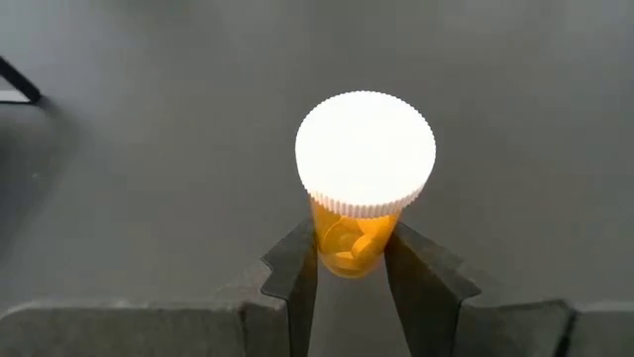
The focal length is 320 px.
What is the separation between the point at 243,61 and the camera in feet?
0.806

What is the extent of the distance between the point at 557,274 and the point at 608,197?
5.7 cm

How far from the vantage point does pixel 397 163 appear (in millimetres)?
64

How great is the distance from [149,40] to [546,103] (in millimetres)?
305

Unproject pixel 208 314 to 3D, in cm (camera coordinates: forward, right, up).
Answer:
(3.5, -1.2, -1.5)

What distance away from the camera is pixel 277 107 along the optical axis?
0.713ft

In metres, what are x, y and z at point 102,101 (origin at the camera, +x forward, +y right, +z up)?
(0.232, -0.159, 0.059)

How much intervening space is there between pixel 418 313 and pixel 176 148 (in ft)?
0.590

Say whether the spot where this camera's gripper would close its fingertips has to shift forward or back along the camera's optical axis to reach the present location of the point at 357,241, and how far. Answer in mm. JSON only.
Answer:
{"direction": "back", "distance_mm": 27}

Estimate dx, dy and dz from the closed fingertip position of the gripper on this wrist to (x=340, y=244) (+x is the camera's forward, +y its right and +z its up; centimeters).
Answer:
(-2.4, -0.5, 0.3)

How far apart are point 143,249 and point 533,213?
8.08 inches

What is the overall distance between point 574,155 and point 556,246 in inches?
2.44

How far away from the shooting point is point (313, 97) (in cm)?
22.0

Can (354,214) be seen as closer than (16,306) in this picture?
Yes

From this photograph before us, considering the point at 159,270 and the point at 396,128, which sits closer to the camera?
the point at 396,128

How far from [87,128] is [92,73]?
60mm

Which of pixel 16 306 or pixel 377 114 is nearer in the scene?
pixel 377 114

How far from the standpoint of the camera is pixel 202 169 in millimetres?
194

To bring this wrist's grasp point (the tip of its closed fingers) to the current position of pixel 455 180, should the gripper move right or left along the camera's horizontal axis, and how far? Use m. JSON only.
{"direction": "right", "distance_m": 0.065}

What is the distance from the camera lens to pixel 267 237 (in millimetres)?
168

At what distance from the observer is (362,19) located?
0.265m

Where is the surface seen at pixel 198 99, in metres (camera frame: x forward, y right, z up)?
(0.226, -0.086, 0.058)

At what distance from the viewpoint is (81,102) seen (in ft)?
0.764

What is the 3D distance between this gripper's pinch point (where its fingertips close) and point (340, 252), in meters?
0.020

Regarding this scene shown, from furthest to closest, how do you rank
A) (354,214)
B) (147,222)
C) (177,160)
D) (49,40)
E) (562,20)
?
(49,40) → (562,20) → (177,160) → (147,222) → (354,214)

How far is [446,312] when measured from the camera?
63mm

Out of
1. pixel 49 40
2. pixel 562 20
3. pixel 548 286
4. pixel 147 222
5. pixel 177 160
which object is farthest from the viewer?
pixel 49 40
